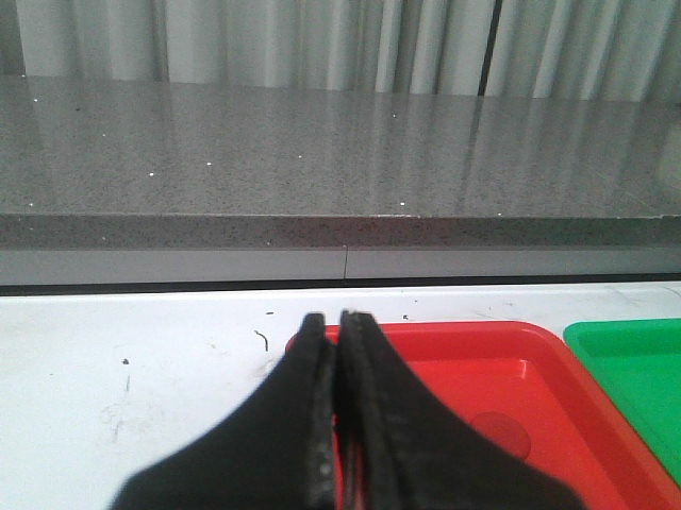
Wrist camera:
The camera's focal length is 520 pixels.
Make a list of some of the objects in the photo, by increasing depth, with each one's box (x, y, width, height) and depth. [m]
1. red plastic tray: [381, 322, 300, 188], 0.485 m
2. green plastic tray: [564, 319, 117, 167], 0.521 m

